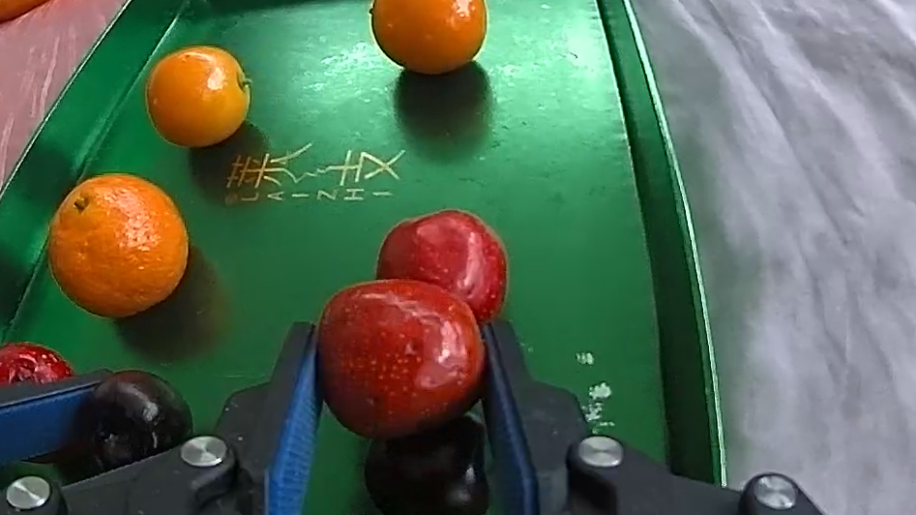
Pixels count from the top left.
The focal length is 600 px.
Prompt: left or right: which way does the red apple at pixel (x=403, y=354) go to reach the small red fruit at pixel (x=16, y=363)?
Response: Left.

Prompt: Tell me whether the green tray at pixel (x=548, y=136) has to head closer to the camera or farther from the camera to reach the red apple at pixel (x=403, y=354).
Response: Closer.

Prompt: Which way, left or right, should the green tray at pixel (x=548, y=136) be dragged across the image to reach the small red fruit at pixel (x=16, y=363)?
Response: Left.

Prompt: To be horizontally centred in the wrist-camera photo, does the orange at pixel (x=118, y=245) need to move right or left?
Response: Right.

Prompt: So the gripper opens to 61 mm. Is the red apple at pixel (x=403, y=354) narrow enough for it?
Response: Yes.

